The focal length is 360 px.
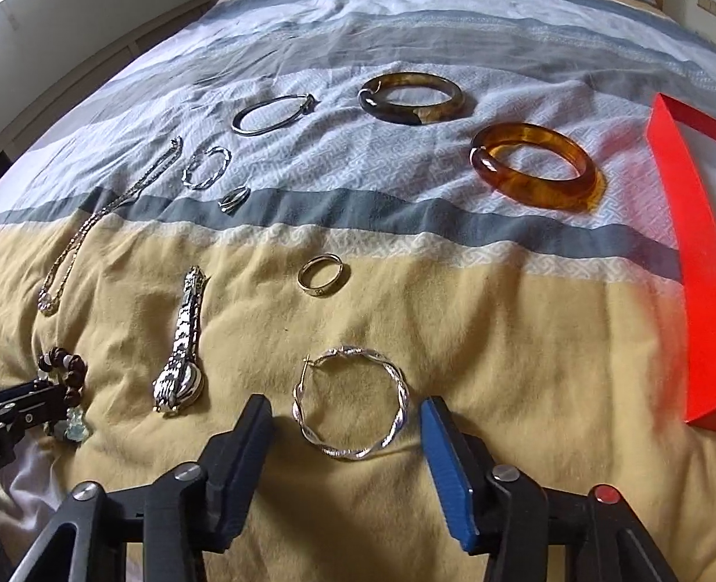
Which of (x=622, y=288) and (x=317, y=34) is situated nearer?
(x=622, y=288)

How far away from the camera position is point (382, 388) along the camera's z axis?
0.119m

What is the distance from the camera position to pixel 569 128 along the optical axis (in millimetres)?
195

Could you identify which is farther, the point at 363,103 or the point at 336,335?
the point at 363,103

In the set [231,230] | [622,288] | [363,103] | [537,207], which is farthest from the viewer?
[363,103]

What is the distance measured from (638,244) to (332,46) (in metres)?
0.353

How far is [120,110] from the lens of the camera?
0.391 metres

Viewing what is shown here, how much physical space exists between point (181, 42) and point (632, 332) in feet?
3.312

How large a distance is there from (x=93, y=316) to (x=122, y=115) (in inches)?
14.37

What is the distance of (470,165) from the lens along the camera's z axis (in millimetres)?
182

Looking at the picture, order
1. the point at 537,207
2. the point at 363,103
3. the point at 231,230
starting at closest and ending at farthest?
the point at 537,207
the point at 231,230
the point at 363,103

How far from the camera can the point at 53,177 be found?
0.313 meters

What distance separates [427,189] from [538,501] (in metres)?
0.147

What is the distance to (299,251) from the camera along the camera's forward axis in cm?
16.2

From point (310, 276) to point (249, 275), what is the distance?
0.099 feet

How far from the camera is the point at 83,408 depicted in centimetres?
12.9

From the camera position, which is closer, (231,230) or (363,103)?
(231,230)

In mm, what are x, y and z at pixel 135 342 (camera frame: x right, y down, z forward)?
(-105, 23, 145)

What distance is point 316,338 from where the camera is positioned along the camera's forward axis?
133mm

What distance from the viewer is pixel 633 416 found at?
95 millimetres

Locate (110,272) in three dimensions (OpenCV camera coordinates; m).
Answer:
(-0.145, -0.013, 0.174)

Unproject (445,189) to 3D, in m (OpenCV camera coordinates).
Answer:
(0.044, -0.051, 0.171)

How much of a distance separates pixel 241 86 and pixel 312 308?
286 mm
